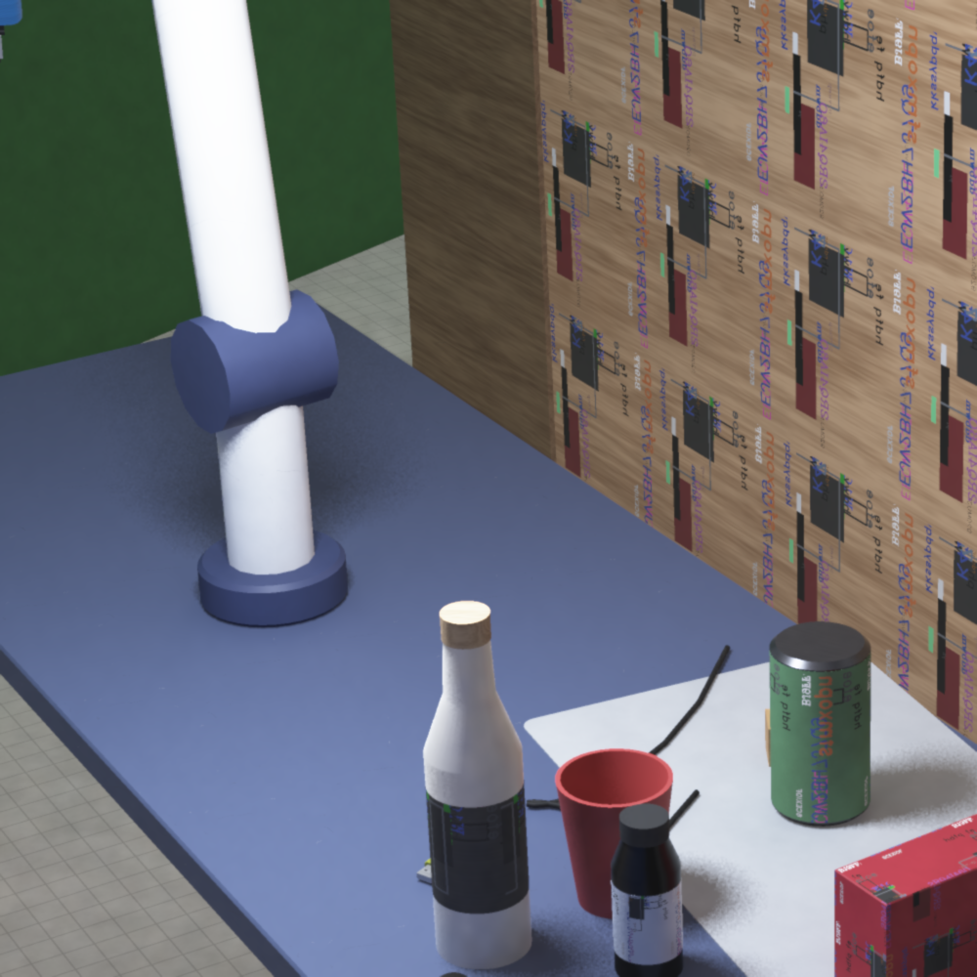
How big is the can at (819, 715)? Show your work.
Physical size ≈ 13.4 cm
Edge pixels: (819, 621), (819, 826)
Size in the image = 826 - 621 = 205 px
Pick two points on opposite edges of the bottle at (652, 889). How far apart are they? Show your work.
Physical size ≈ 4.2 cm
Edge pixels: (611, 891), (681, 889)
Size in the image = sqrt((681 - 611)^2 + (891 - 889)^2) = 70 px
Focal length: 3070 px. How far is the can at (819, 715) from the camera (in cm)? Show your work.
Depth = focal length * physical size / size in the image = 3070 * 13.4 / 205 = 200.7 cm
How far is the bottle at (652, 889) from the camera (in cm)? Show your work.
Depth = focal length * physical size / size in the image = 3070 * 4.2 / 70 = 184.2 cm
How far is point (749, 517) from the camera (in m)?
2.858
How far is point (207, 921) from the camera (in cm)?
356.0
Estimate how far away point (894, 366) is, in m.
2.582
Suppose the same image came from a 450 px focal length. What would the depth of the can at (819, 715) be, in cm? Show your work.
Depth = focal length * physical size / size in the image = 450 * 13.4 / 205 = 29.4 cm
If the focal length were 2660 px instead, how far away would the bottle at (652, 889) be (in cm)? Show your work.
Depth = focal length * physical size / size in the image = 2660 * 4.2 / 70 = 159.6 cm
